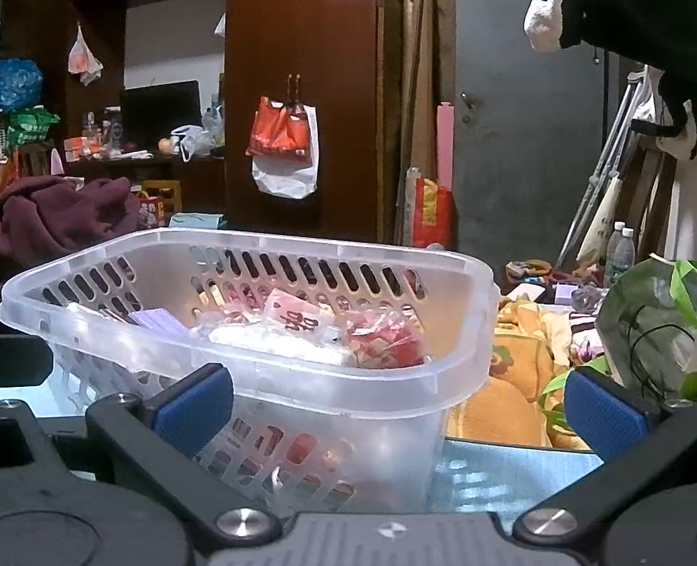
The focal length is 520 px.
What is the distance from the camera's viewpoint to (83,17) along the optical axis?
268.8cm

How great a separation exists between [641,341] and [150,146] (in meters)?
2.808

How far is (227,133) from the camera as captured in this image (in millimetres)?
2508

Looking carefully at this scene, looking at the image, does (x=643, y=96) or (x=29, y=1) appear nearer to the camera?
(x=643, y=96)

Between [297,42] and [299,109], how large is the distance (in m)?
0.329

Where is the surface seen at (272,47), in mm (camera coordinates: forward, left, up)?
(2307, 384, 1118)

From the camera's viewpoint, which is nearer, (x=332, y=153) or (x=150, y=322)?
(x=150, y=322)

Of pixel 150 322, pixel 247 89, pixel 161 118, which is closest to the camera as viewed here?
pixel 150 322

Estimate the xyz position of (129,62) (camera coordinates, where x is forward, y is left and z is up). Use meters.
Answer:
(3.125, 1.537, 1.465)

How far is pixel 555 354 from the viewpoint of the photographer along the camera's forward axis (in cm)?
93.9

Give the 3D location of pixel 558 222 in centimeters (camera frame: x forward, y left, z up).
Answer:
(249.4, -106.6, 30.0)

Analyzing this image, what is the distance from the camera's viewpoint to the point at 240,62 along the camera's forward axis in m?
2.377

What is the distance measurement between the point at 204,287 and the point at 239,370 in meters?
0.232

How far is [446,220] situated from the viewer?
8.384 ft

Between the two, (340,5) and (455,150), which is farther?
(455,150)

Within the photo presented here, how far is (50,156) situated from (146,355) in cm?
318.0

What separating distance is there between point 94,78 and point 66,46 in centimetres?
29.4

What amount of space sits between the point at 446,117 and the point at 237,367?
2.553m

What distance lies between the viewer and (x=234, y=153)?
99.46 inches

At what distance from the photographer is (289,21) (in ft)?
7.367

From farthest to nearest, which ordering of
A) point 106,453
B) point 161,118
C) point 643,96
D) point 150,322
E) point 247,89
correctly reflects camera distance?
1. point 161,118
2. point 247,89
3. point 643,96
4. point 150,322
5. point 106,453

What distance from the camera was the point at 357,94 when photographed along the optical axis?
226.8 cm

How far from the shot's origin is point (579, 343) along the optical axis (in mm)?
920
